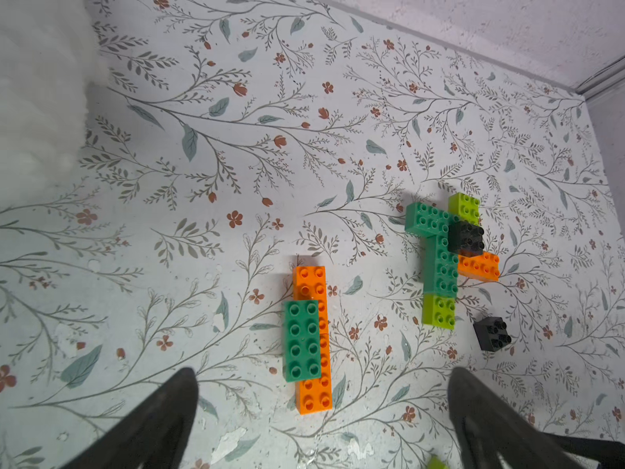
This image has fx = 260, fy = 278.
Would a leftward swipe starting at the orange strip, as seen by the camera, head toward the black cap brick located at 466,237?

no

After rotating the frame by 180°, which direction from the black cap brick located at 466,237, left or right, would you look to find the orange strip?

right

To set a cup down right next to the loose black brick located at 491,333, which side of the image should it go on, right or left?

right

